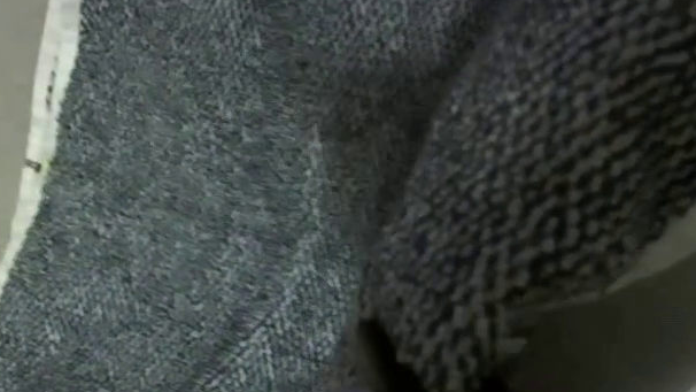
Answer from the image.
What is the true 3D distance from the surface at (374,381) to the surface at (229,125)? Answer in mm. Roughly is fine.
About 202mm.
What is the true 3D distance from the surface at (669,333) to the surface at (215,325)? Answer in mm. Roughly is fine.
About 166mm.
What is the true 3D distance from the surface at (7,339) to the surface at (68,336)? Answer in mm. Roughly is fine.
About 33mm.
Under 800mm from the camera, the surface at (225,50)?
Yes.
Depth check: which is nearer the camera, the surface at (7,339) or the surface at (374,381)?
The surface at (374,381).
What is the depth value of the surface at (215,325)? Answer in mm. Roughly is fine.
About 332mm.
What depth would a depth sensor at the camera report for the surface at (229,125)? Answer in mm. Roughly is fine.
About 332mm.
